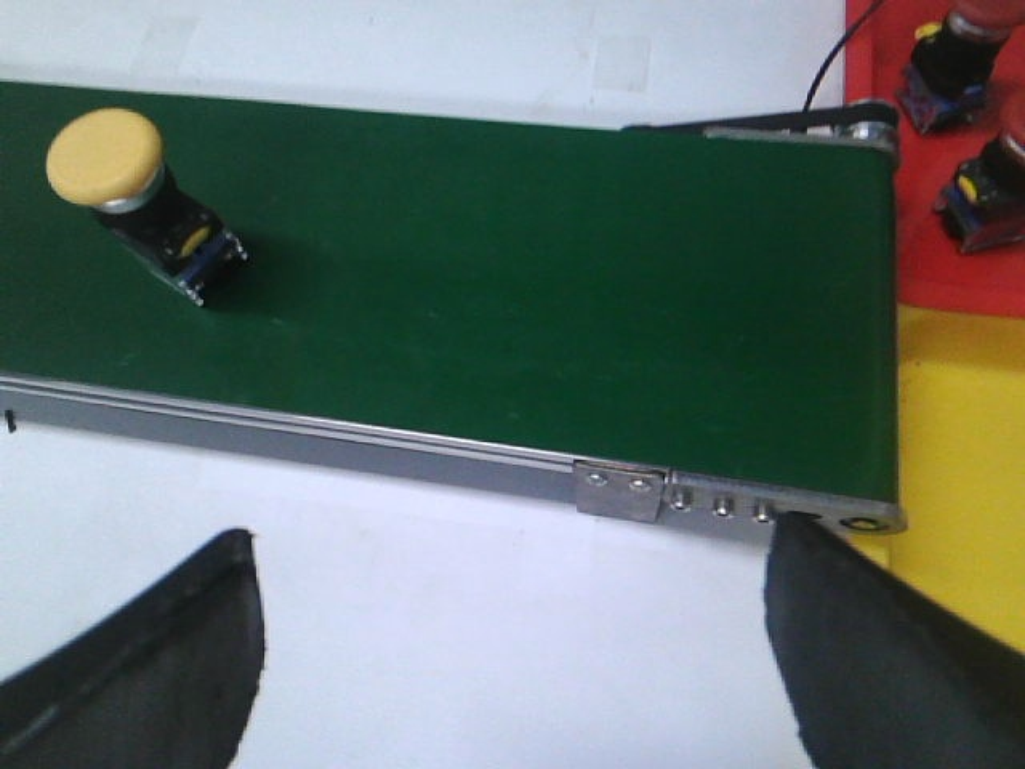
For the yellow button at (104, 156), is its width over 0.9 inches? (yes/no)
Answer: Yes.
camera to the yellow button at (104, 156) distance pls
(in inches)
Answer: 10.1 inches.
